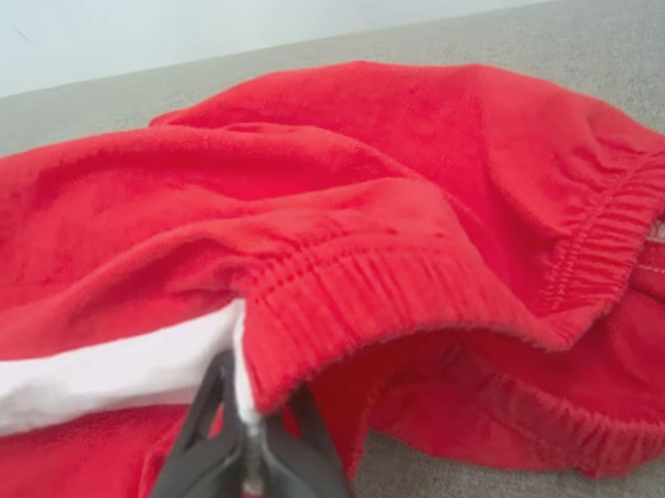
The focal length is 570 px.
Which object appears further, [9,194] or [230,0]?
[230,0]

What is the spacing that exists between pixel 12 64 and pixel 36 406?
0.733 meters

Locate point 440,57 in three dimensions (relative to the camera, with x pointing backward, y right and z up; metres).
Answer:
(-0.315, 0.055, 0.100)

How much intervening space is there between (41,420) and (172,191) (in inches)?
3.36

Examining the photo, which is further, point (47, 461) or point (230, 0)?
point (230, 0)

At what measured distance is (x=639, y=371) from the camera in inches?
5.95

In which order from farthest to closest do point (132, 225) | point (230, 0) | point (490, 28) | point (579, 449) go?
point (230, 0) > point (490, 28) > point (132, 225) > point (579, 449)

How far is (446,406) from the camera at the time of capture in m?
0.150

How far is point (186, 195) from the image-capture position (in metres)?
0.186

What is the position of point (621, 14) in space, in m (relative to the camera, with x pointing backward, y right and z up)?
(-0.310, 0.144, 0.117)

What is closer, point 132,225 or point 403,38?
point 132,225

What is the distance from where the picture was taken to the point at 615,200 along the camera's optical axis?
15.2cm

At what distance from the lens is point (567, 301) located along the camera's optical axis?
0.146m

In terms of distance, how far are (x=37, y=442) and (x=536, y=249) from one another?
0.150 metres

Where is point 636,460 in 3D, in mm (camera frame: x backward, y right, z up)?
(-138, 73, -51)

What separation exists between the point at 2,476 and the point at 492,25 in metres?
0.321

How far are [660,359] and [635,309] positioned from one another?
15 millimetres

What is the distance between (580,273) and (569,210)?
20mm

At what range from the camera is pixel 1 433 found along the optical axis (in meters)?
0.147

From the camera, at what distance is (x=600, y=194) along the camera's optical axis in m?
0.156

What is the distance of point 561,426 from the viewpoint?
0.137 meters

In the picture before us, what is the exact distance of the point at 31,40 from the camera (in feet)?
2.256

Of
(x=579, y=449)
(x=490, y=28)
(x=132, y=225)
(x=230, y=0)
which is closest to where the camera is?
(x=579, y=449)
